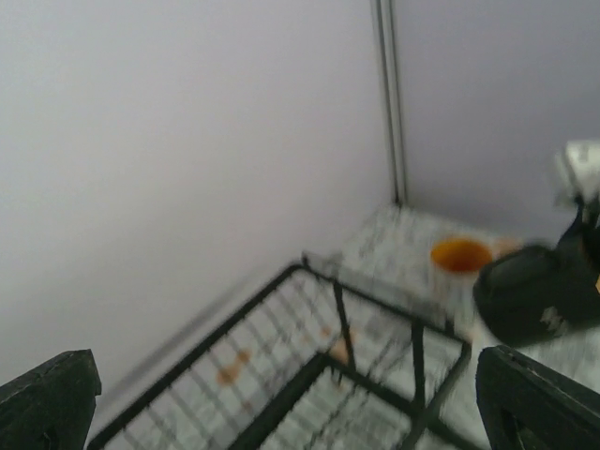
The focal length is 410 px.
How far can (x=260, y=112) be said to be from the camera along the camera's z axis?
58.8 cm

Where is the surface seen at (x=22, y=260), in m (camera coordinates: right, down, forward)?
(-0.291, 0.037, 0.406)

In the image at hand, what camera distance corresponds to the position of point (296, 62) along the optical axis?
615mm

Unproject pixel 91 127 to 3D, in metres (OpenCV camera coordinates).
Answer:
(-0.224, -0.104, 0.421)

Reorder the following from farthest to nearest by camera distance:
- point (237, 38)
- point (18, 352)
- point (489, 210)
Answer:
point (489, 210)
point (237, 38)
point (18, 352)

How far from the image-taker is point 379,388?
52.8 cm

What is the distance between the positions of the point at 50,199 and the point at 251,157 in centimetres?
27.9

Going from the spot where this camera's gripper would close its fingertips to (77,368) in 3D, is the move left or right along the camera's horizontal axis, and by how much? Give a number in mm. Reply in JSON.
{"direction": "left", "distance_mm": 45}

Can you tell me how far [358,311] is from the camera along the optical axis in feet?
2.28

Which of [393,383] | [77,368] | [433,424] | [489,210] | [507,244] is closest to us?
[77,368]

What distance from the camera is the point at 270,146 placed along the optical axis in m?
0.62

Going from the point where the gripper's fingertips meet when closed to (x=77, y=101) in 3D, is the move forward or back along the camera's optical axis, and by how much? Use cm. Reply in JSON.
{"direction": "forward", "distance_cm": 30.8}

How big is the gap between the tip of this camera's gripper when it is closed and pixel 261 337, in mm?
624

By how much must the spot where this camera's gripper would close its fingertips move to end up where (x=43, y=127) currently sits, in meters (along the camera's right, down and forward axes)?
(-0.252, -0.132, 0.291)

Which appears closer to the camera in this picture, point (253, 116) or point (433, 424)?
point (433, 424)

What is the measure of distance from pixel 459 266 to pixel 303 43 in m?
0.42

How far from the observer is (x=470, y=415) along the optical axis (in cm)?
52.6

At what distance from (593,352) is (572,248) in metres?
0.28

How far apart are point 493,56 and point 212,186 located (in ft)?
1.60

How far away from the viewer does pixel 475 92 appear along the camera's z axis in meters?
0.71

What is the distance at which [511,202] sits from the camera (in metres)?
0.78

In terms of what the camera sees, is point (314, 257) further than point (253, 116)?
Yes

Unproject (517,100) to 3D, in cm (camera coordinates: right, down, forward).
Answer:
(35.2, -20.1, 67.3)

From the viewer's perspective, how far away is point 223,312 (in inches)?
25.47

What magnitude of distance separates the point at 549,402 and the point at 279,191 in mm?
606

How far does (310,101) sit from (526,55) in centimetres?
33.1

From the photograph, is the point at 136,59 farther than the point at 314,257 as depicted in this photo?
No
